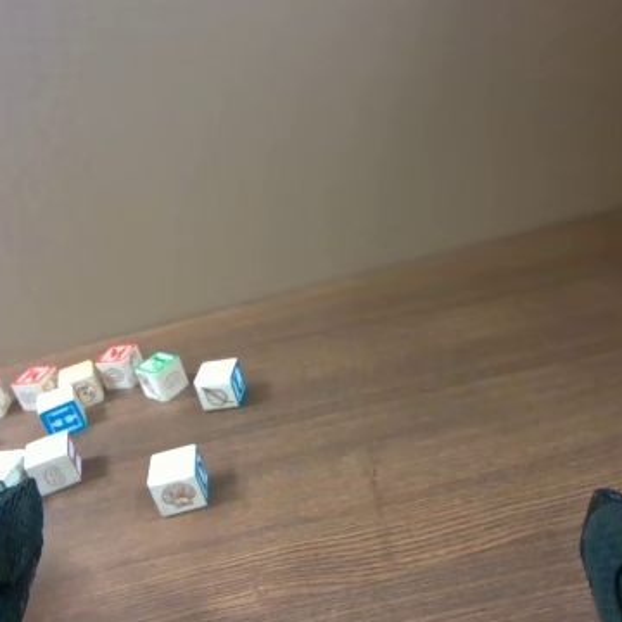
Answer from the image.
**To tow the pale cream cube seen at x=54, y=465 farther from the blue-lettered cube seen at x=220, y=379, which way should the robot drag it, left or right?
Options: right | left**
left

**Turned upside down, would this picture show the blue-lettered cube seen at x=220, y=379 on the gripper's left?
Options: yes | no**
no

